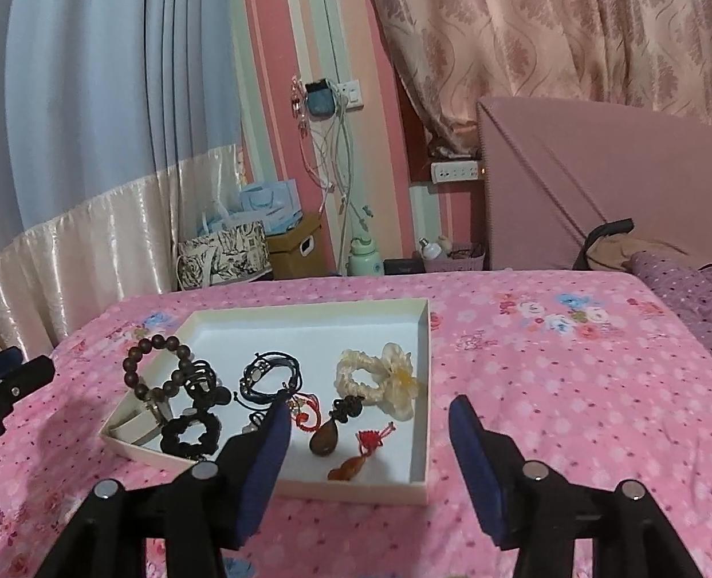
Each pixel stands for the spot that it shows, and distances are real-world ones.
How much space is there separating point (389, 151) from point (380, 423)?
93.3 cm

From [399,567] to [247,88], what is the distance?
126.9cm

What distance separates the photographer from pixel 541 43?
0.74 meters

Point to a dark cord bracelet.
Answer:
(270,378)

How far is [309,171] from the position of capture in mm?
1129

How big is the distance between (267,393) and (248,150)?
3.343 feet

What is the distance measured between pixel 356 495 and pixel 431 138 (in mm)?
1008

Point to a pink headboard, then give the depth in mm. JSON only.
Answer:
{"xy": [624, 186], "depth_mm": 803}

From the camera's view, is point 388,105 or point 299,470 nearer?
point 299,470

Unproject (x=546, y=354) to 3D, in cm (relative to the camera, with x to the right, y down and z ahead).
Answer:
(19.1, 6.4, 31.4)

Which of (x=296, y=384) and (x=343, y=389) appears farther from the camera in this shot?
(x=296, y=384)

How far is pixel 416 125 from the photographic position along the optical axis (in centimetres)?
98.4

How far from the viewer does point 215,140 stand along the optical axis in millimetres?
1053

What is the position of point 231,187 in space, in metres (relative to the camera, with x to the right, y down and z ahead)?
(-0.442, -0.363, 1.170)

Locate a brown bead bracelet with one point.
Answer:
(152,372)

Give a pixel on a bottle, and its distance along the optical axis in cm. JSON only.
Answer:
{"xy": [364, 258], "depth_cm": 115.4}

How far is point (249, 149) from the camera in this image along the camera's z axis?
1.13 meters

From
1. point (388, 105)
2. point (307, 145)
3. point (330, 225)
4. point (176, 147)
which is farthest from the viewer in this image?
point (330, 225)

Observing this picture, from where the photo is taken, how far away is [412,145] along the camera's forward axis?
3.343 feet

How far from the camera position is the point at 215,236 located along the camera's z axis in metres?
0.83

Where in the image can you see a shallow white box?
(421, 438)

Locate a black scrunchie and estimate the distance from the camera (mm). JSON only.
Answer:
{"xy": [189, 435], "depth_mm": 306}

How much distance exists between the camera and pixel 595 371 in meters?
0.28
